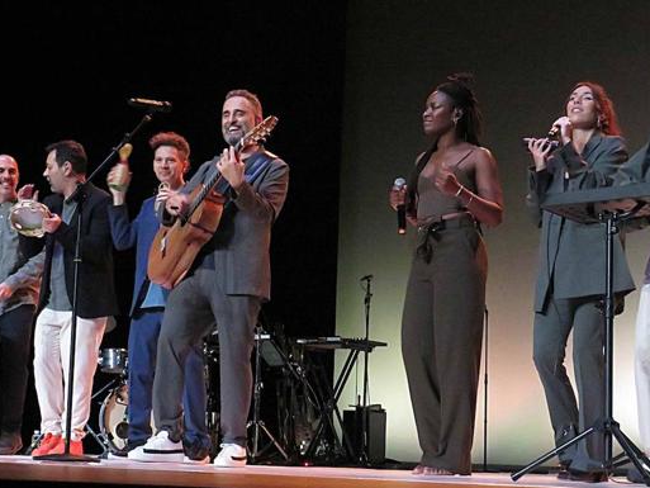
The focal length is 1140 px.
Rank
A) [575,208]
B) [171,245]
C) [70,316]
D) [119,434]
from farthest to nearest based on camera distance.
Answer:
[119,434], [70,316], [171,245], [575,208]

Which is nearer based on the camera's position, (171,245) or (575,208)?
(575,208)

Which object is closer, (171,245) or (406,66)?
(171,245)

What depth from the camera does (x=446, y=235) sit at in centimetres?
453

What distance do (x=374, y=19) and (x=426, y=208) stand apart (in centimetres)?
432

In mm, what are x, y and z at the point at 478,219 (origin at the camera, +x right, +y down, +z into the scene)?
(611, -96, 4535)

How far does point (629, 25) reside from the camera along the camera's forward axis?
7.72 meters

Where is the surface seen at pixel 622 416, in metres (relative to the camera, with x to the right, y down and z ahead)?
(1.96, 1.14, 7.49)

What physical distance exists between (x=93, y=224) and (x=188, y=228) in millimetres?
1395

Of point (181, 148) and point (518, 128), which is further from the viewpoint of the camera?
point (518, 128)

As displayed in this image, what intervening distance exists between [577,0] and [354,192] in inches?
84.4

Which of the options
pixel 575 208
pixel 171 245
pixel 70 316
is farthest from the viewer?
pixel 70 316

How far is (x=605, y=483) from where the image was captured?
4046 mm

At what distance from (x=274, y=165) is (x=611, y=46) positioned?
363 centimetres

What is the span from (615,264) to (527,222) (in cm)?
371

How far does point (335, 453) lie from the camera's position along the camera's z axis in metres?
7.67

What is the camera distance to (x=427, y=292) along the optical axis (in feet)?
14.9

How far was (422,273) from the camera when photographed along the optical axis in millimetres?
4562

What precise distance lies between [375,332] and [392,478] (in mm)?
4641

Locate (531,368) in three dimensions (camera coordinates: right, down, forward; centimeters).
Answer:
(144, 87, 794)

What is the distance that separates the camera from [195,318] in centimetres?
494

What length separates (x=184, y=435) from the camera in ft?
17.2

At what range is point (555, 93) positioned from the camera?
7.91m
